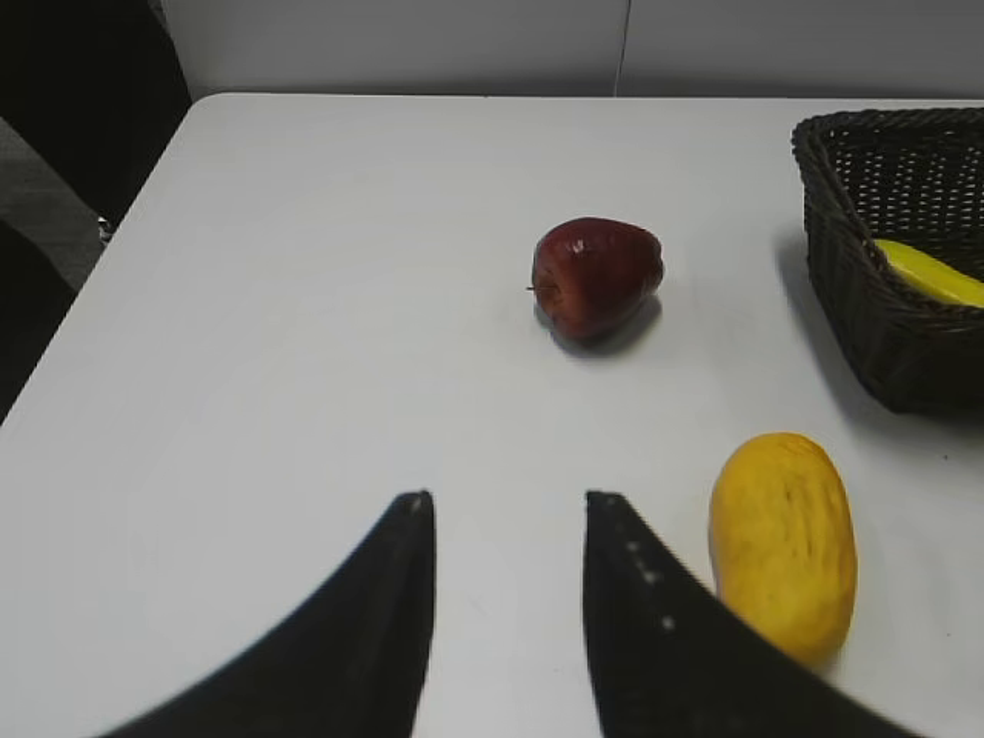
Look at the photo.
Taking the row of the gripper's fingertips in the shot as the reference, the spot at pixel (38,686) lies below it.
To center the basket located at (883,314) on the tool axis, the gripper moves 17.7 cm right and 3.8 cm down.
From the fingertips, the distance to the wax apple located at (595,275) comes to 30.4 cm.
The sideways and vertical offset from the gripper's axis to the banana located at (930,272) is 23.4 cm right and 3.7 cm down.
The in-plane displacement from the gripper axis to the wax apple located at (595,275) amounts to 5.2 cm right and 3.7 cm down.
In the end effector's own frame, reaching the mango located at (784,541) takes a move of 11.3 cm right, 10.7 cm down and 15.7 cm forward.
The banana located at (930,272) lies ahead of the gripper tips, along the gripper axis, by 30.4 cm.
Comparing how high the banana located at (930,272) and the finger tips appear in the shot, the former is higher.
